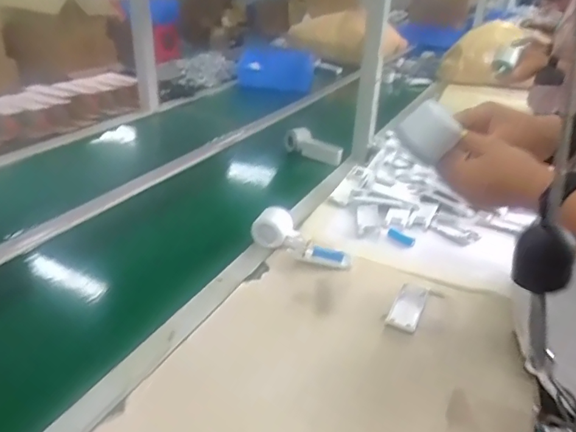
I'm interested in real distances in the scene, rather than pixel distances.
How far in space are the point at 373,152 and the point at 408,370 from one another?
645 mm

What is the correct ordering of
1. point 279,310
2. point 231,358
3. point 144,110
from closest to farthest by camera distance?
point 231,358, point 279,310, point 144,110

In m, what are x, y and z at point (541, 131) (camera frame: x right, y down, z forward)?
(0.308, -0.103, 0.585)

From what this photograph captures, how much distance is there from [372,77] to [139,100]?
72.8 cm

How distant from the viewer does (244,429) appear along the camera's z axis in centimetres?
50.5

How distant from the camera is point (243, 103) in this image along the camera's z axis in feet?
5.961

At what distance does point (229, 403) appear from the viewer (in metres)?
0.529

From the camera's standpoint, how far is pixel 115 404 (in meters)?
0.502

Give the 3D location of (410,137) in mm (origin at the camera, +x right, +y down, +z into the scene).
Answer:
(130, -83, 513)

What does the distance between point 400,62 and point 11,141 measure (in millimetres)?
1457

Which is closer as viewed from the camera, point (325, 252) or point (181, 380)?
point (181, 380)

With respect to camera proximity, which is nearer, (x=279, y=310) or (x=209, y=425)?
(x=209, y=425)

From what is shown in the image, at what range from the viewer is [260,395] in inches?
21.25

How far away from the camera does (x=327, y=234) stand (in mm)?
844

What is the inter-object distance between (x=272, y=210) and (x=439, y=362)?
0.336 meters

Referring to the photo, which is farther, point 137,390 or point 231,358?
point 231,358

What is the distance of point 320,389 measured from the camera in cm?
55.5

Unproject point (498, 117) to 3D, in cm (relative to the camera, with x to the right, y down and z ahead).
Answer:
(24.8, -11.6, 56.7)

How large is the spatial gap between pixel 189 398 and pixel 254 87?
1450 mm

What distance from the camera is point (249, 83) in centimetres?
179.7

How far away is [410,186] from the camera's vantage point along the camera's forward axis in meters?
0.954

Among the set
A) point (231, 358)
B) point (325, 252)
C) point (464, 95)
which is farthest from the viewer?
point (464, 95)

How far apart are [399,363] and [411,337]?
0.131 feet
